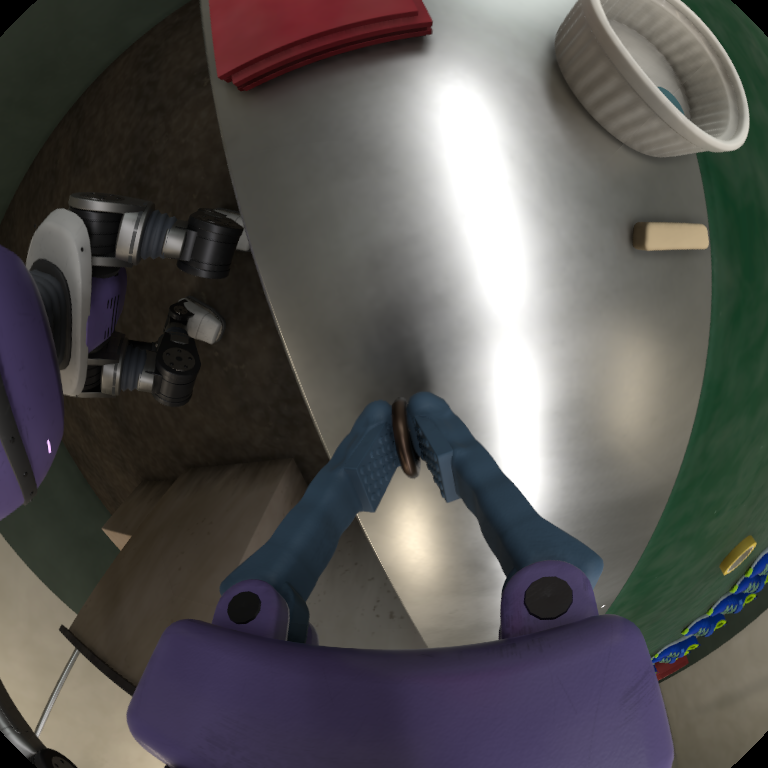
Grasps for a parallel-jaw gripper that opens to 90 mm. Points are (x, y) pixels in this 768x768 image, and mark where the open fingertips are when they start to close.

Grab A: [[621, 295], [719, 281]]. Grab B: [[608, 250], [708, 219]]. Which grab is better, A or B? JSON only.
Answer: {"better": "B", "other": "misses"}

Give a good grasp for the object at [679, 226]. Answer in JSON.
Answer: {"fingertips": [[661, 199], [669, 270]]}

